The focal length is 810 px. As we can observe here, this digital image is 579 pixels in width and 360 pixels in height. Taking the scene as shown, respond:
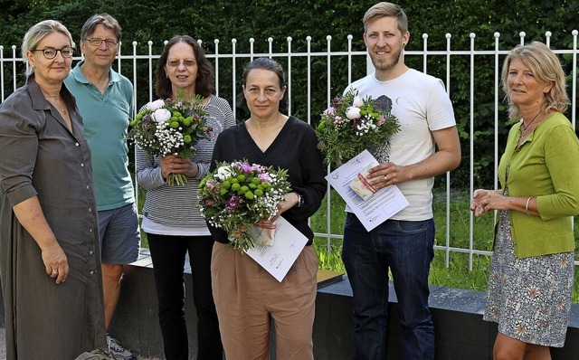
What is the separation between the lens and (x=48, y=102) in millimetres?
3854

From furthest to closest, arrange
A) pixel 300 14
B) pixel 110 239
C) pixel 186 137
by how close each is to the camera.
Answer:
pixel 300 14
pixel 110 239
pixel 186 137

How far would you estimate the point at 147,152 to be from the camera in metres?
4.35

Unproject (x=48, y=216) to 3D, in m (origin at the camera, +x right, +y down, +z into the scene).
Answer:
(-1.14, 0.17, 3.81)

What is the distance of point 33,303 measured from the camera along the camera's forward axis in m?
3.82

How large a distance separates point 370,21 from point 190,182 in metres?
1.32

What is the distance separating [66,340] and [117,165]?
130cm

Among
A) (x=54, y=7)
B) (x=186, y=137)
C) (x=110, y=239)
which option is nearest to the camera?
(x=186, y=137)

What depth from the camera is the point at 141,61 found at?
10.4 meters

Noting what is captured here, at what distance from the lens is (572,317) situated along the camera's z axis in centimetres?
412

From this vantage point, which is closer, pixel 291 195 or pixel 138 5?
pixel 291 195

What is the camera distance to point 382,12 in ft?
12.8

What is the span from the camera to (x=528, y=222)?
3562 millimetres

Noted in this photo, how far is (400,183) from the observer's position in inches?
154

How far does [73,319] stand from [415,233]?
1714 millimetres

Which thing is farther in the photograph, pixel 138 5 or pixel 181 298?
pixel 138 5

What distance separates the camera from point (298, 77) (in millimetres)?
8812

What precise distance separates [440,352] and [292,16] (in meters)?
6.60

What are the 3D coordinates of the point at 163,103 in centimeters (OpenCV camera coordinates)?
(-66, -40, 423)

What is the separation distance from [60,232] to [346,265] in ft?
4.70

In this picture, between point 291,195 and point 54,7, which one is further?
point 54,7

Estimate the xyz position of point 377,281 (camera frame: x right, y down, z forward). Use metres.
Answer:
(0.45, 0.51, 4.07)

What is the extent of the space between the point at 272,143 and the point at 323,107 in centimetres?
482
